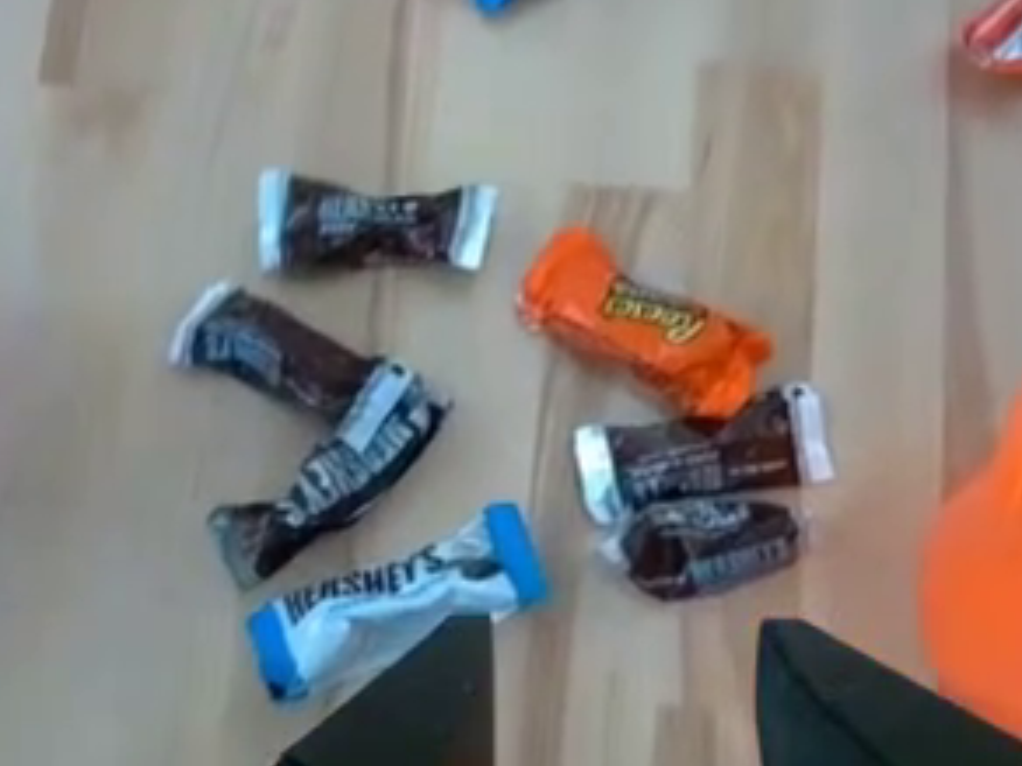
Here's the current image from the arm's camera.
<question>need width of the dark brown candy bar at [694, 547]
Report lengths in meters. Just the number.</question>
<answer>0.028</answer>
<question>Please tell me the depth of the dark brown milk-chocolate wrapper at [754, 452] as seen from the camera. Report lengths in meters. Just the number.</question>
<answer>0.357</answer>
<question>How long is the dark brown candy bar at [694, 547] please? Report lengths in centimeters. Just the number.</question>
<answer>5.7</answer>
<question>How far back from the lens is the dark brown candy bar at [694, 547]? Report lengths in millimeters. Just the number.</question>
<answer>340</answer>
